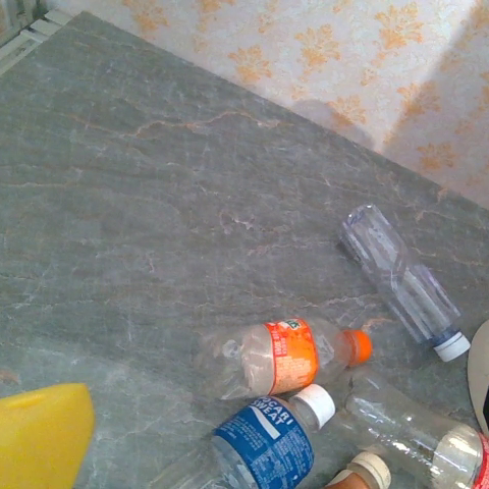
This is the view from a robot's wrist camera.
Tapping the blue-label bottle located at 268,443 on its left side as the camera sees it: will that move the blue-label bottle located at 268,443 away from the white cap located at 452,347?
Answer: no
Counting sideways only, which of the white cap located at 452,347 or the blue-label bottle located at 268,443 sits farther from the right side of the frame?
Answer: the blue-label bottle
Would the white cap located at 452,347 need a longer hook than the blue-label bottle located at 268,443 to pull it in to the camera?
Answer: yes
In a top-to-bottom list of what's in the photo, would the white cap located at 452,347 be placed ahead of the blue-label bottle located at 268,443?
Answer: yes
